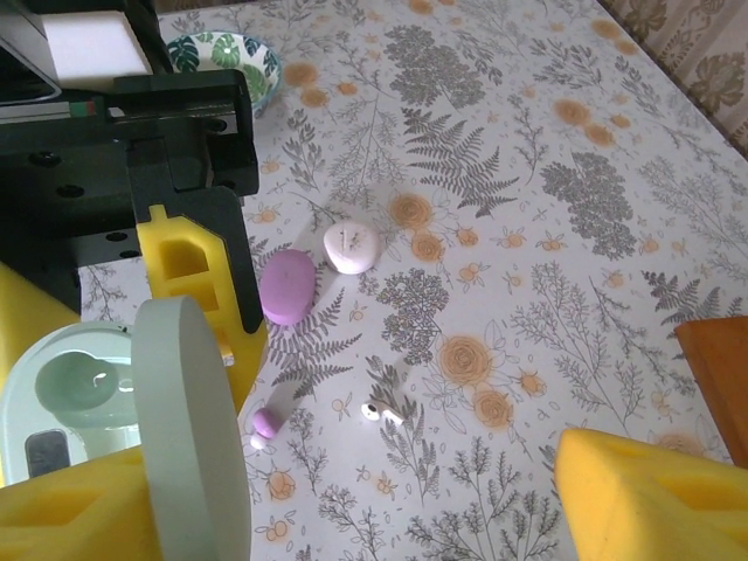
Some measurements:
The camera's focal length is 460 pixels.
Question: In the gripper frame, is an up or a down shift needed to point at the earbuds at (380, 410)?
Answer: Down.

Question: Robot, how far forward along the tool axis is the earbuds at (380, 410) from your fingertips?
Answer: 19.1 centimeters.

